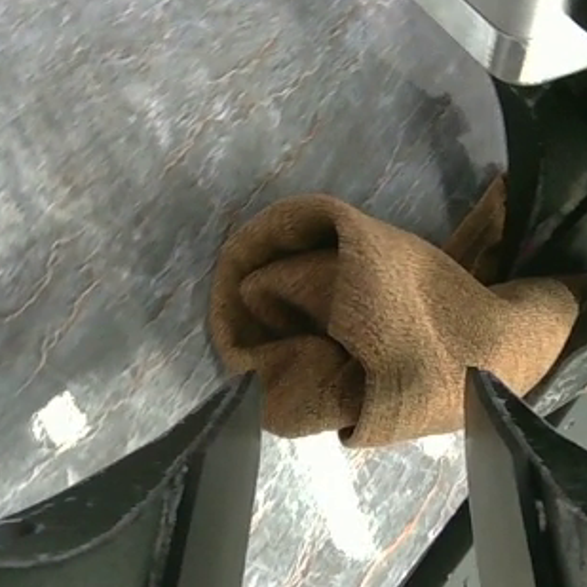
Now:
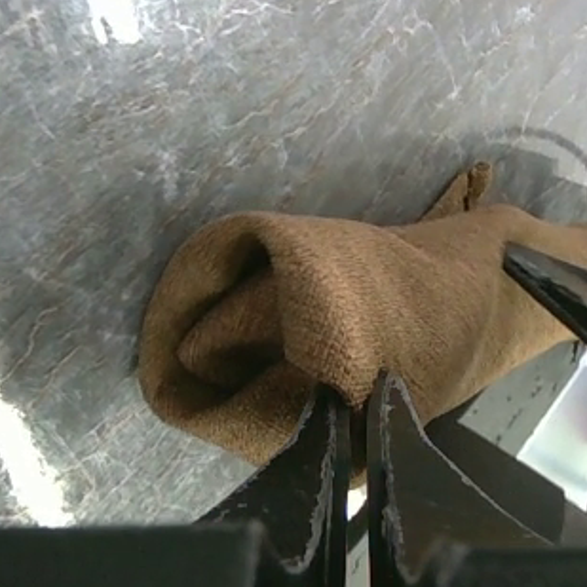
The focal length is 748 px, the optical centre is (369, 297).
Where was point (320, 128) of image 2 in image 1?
[308, 90]
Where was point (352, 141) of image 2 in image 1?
[347, 107]
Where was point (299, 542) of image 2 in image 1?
on the gripper
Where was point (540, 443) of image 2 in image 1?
out of view
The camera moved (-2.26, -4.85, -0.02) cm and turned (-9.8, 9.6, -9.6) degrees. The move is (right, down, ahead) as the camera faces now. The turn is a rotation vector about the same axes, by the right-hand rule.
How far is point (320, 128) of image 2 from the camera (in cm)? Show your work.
Same point in image 1: (308, 90)
Lens distortion: small
Corrected for the turn = (308, 90) rotated by (9.8, -9.6, 9.6) degrees = (221, -82)
Shift in y = -82 - 128 = -210 px
Pixels from centre = -82 - 297 = -379 px
Depth = (focal length * move down - pixels from centre * move ahead) / shift = (748 * (-4.85) - (-379) * (-0.02)) / (-210) = (-3627.8 - 7.58) / (-210) = -3635.38 / (-210) = 17.3 cm
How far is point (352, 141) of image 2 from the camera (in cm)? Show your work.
Same point in image 1: (347, 107)
Lens distortion: small
Corrected for the turn = (347, 107) rotated by (9.8, -9.6, 9.6) degrees = (261, -53)
Shift in y = -53 - 141 = -194 px
Pixels from centre = -53 - 297 = -350 px
Depth = (focal length * move down - pixels from centre * move ahead) / shift = (748 * (-4.85) - (-350) * (-0.02)) / (-194) = (-3627.8 - 7) / (-194) = -3634.8 / (-194) = 18.7 cm
